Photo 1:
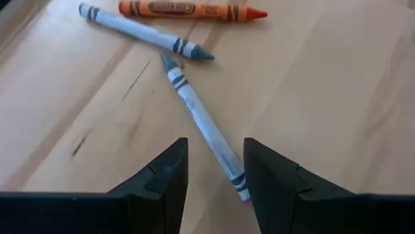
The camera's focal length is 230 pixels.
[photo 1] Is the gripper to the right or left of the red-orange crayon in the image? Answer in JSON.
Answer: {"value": "right"}
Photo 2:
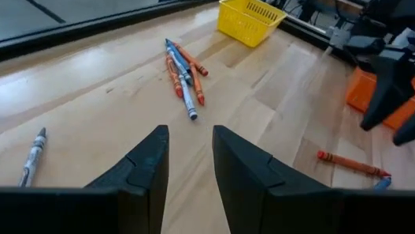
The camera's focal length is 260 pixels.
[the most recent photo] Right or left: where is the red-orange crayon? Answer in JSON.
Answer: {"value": "right"}
